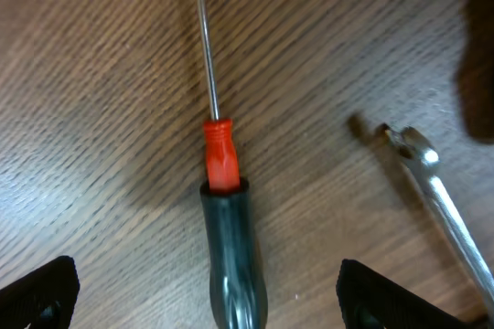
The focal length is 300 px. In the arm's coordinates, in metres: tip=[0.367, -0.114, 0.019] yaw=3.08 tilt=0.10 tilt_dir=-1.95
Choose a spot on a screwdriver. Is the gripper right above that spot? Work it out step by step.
Screwdriver: pixel (228, 219)
Where the gripper would land: (205, 242)
Offset right in the picture ≈ 0.008 m
Offset up in the picture ≈ 0.012 m
Picture right, in the arm's axes = (cos(yaw), sin(yaw)) = (cos(3.08), sin(3.08)) = (-0.998, 0.062)
Picture up, in the arm's axes = (-sin(yaw), cos(yaw)) = (-0.062, -0.998)
Move = offset right · picture right + offset up · picture up = 0.008 · (-0.998, 0.062) + 0.012 · (-0.062, -0.998) = (-0.009, -0.011) m
Goal = tip + move = (0.367, -0.114) + (-0.009, -0.011) = (0.358, -0.125) m
Distance to move = √((-0.009)² + (-0.011)²) = 0.014 m
Lined up (within 0.02 m)? 0.014 < 0.02, so yes
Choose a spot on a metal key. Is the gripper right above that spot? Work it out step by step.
Metal key: pixel (438, 210)
Where the gripper would land: (205, 242)
Offset right in the picture ≈ 0.090 m
Offset up in the picture ≈ 0.011 m
Picture right, in the arm's axes = (cos(yaw), sin(yaw)) = (cos(3.08), sin(3.08)) = (-0.998, 0.062)
Picture up, in the arm's axes = (-sin(yaw), cos(yaw)) = (-0.062, -0.998)
Move = offset right · picture right + offset up · picture up = 0.090 · (-0.998, 0.062) + 0.011 · (-0.062, -0.998) = (-0.091, -0.005) m
Goal = tip + move = (0.367, -0.114) + (-0.091, -0.005) = (0.276, -0.119) m
Distance to move = √((-0.091)² + (-0.005)²) = 0.091 m
Lined up (within 0.02 m)? 0.091 ≥ 0.02, so no
